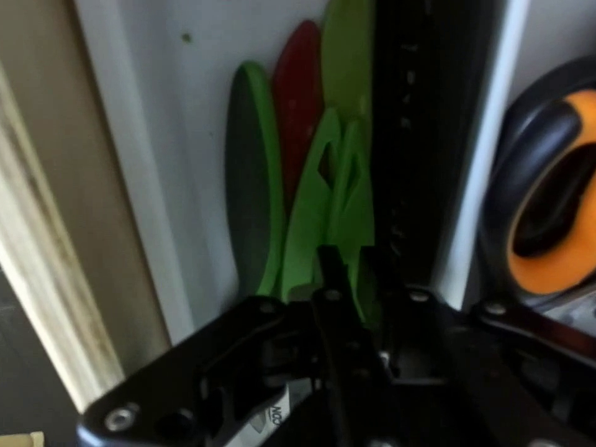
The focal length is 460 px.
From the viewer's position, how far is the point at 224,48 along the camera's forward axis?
0.138m

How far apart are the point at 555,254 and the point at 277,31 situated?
4.60 inches

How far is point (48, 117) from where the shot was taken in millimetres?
71

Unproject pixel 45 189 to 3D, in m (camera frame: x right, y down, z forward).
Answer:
(-0.038, -0.005, 0.067)

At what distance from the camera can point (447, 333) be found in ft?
0.342

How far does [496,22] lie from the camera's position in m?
0.112

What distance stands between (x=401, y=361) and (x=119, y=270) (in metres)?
0.076

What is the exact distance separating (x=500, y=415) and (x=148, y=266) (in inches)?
3.95

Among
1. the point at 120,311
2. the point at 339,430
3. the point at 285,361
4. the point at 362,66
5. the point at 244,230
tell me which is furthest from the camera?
the point at 244,230

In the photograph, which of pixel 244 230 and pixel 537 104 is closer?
pixel 537 104

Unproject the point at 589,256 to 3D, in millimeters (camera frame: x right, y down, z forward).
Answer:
(92, 10, 153)

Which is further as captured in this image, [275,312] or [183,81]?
[183,81]

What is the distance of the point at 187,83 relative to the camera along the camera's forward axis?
141mm

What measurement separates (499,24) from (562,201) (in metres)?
0.068

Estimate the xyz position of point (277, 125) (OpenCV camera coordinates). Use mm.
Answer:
(-7, -32, 151)

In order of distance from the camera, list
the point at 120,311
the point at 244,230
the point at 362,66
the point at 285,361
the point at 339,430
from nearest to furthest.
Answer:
the point at 339,430
the point at 120,311
the point at 285,361
the point at 362,66
the point at 244,230

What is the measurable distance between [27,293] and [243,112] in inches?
3.55

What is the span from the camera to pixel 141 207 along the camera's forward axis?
0.388ft

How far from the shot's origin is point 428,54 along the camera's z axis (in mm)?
128

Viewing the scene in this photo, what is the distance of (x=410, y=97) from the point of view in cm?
14.0

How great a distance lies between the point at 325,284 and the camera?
14.0 centimetres

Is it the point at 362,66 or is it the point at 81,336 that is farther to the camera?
the point at 362,66
